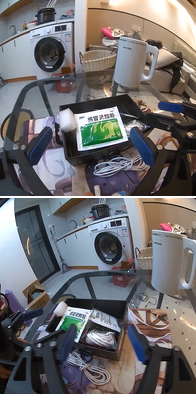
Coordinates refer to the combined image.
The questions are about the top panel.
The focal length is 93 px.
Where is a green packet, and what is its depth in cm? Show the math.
Position in the image: (102, 128)
Edges: (76, 133), (123, 124)
Span in pixels = √((123 − 76)² + (133 − 124)²) = 48 px
Physical span ≈ 8.4 cm
Depth = focal length × physical span / span in pixels = 93 × 8.4 / 48 = 16.3 cm
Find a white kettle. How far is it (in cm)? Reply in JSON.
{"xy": [133, 63], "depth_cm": 34.1}
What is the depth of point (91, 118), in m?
0.17
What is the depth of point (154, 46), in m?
0.27
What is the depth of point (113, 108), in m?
0.18
